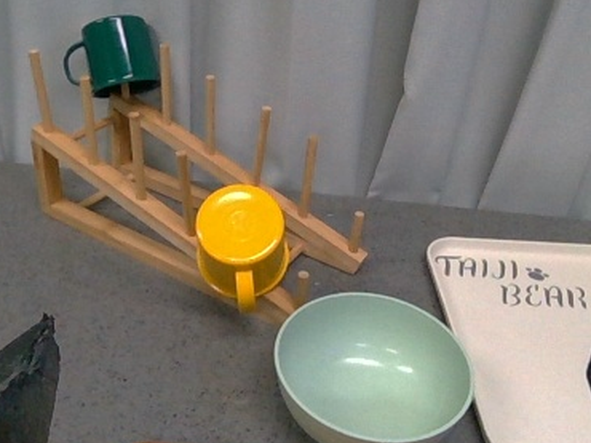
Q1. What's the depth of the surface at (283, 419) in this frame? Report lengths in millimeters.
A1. It's 458 mm away.

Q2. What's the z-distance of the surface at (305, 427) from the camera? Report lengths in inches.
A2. Around 16.1 in.

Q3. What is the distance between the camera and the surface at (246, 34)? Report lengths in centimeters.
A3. Roughly 64.4 cm from the viewpoint.

